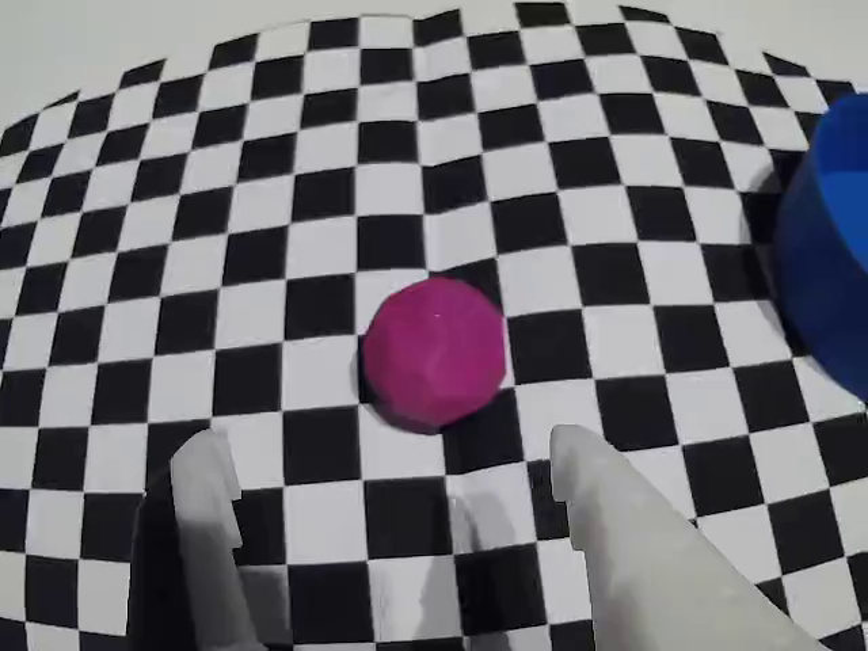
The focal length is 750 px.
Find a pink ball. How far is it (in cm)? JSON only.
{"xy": [436, 353], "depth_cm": 16.0}
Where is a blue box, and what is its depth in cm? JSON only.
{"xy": [827, 257], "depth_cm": 17.5}
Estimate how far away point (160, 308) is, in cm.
20.1
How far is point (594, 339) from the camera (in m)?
0.193
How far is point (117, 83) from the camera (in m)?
0.255
